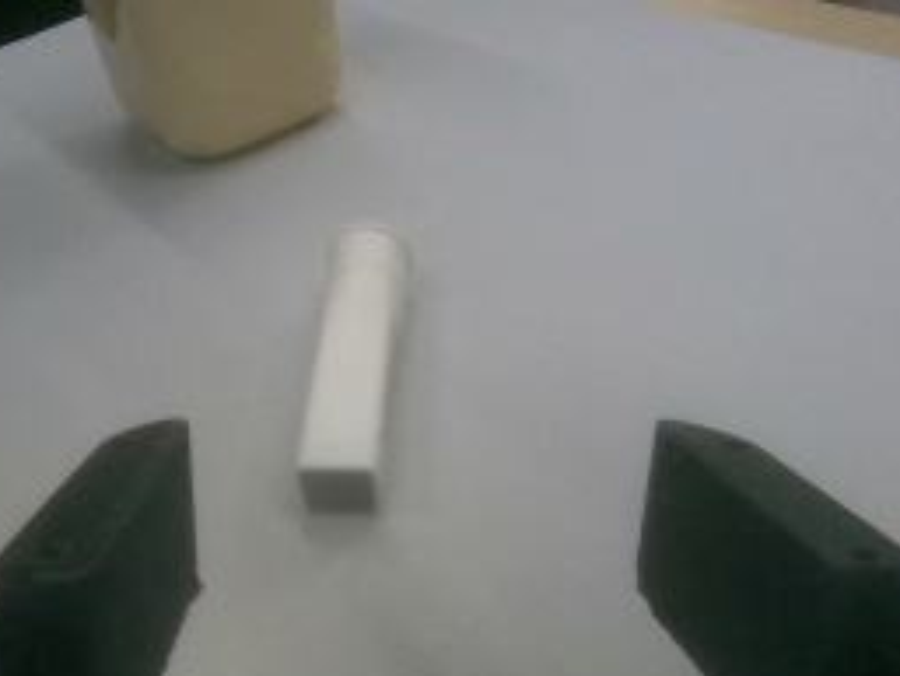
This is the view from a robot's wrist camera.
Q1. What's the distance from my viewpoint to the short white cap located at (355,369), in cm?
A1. Looks like 18.9 cm.

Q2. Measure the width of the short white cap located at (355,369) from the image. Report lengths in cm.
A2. Just about 2.0 cm.

